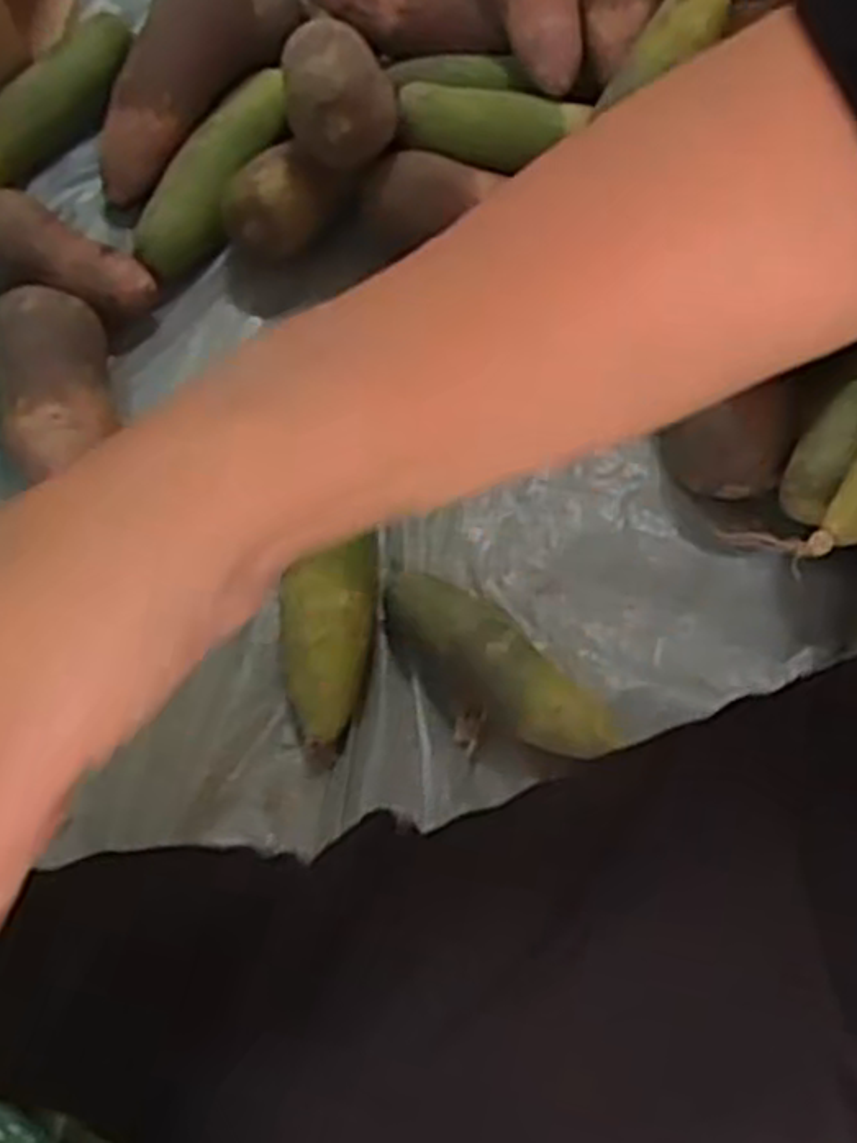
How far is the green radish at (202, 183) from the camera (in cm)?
80.6
